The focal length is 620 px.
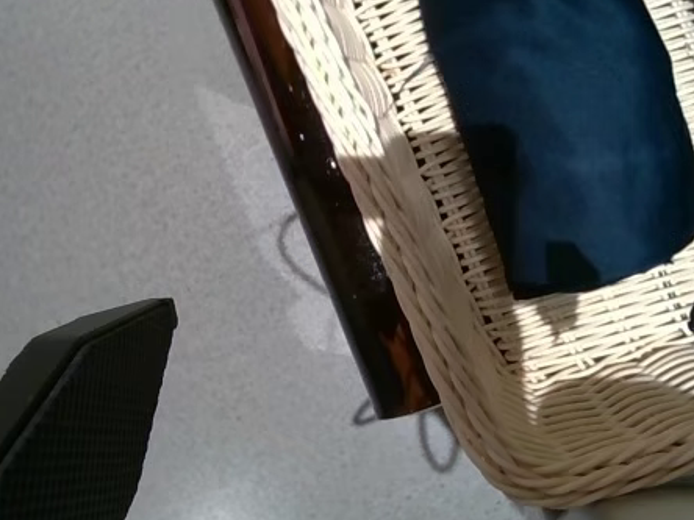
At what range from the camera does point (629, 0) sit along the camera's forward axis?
0.747ft

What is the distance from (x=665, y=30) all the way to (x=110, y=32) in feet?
1.869

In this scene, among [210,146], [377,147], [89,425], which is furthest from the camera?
[210,146]

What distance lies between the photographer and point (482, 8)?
0.235 m

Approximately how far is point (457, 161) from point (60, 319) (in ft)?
1.792

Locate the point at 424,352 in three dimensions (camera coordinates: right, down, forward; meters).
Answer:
(0.028, 0.034, 0.222)

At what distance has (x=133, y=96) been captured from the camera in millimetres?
649

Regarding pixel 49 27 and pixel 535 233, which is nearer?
pixel 535 233

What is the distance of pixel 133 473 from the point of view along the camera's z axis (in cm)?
9.5

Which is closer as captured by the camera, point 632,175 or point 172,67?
point 632,175

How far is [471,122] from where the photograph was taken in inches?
9.81

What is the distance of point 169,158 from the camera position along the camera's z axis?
645 mm

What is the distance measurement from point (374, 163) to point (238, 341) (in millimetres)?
455

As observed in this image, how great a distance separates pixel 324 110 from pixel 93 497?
16.7 centimetres

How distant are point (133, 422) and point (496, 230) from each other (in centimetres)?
18.7

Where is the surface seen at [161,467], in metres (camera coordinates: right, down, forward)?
(-0.198, 0.223, 0.656)

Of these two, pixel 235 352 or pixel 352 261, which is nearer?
pixel 352 261

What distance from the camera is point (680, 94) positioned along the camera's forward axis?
262mm

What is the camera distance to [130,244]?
0.652 meters

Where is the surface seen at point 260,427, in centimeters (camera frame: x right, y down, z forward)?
(-9.0, 17.4, 63.7)

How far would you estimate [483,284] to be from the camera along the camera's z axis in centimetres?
25.7

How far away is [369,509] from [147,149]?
1.440ft

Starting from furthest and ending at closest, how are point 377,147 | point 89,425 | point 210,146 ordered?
point 210,146, point 377,147, point 89,425
